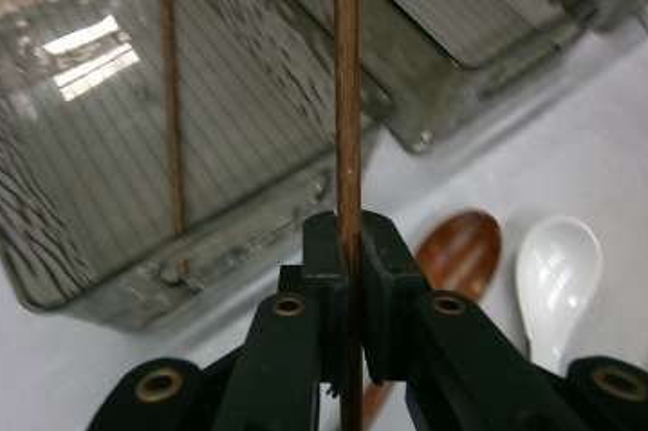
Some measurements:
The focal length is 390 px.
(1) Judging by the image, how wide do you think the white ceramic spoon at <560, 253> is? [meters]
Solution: Around 0.038 meters
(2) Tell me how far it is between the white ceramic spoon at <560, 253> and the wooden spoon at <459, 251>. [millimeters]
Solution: Around 55 millimeters
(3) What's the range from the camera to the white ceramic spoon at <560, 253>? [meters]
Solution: Around 0.206 meters
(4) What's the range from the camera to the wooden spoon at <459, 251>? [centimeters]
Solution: Around 20.3 centimeters
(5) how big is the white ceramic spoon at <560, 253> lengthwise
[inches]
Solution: Around 2.6 inches
